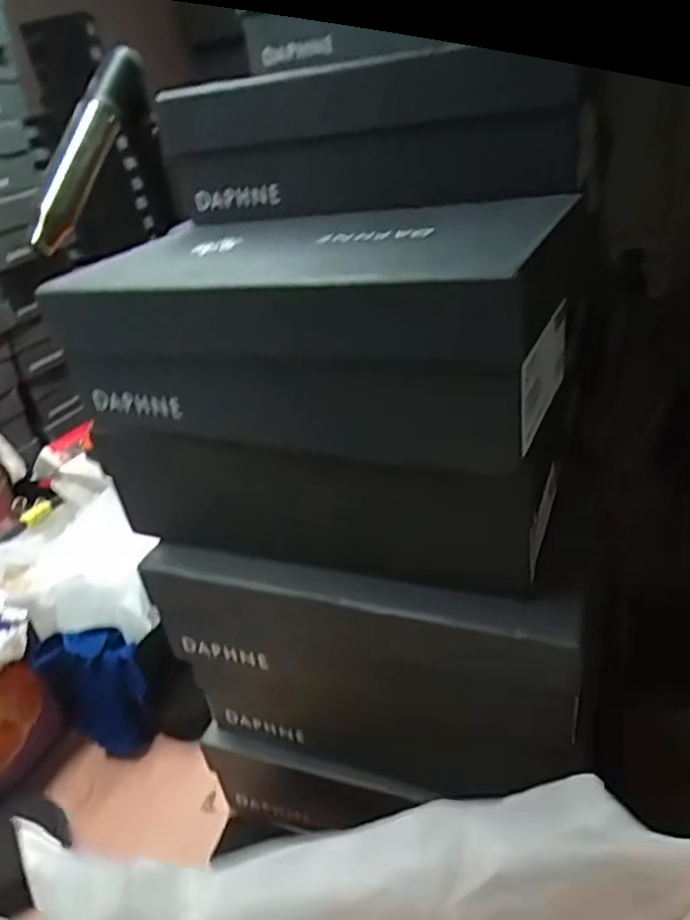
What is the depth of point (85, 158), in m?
0.780
